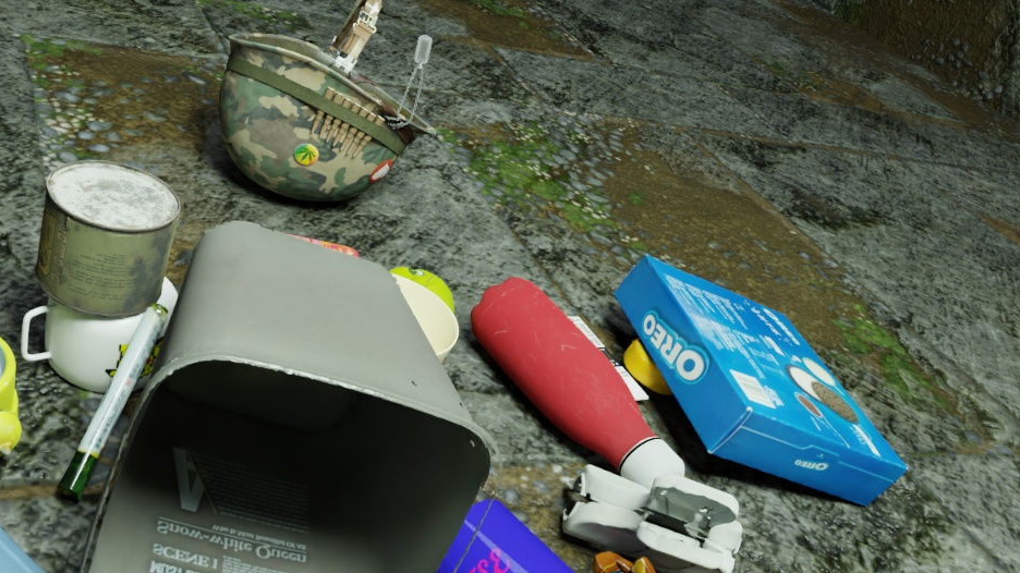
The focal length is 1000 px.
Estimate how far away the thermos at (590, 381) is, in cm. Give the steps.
Edges: (491, 286), (675, 475)
Physical size across the line of sight ≈ 22.3 cm
Size in the image = √((675 − 491)² + (475 − 286)²) = 264 px
Depth = focal length × physical size / size in the image = 1000 × 22.3 / 264 = 84.5 cm
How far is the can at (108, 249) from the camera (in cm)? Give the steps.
Edges: (109, 161), (109, 318)
Physical size across the line of sight ≈ 11.0 cm
Size in the image = 318 − 161 = 157 px
Depth = focal length × physical size / size in the image = 1000 × 11.0 / 157 = 70.1 cm
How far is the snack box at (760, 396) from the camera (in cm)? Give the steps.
Edges: (649, 255), (851, 502)
Physical size across the line of sight ≈ 29.6 cm
Size in the image = √((851 − 649)² + (502 − 255)²) = 319 px
Depth = focal length × physical size / size in the image = 1000 × 29.6 / 319 = 92.8 cm
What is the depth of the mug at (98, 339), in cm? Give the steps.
Edges: (20, 346), (171, 318)
Physical size across the line of sight ≈ 11.3 cm
Size in the image = √((171 − 20)² + (346 − 318)²) = 154 px
Depth = focal length × physical size / size in the image = 1000 × 11.3 / 154 = 73.4 cm
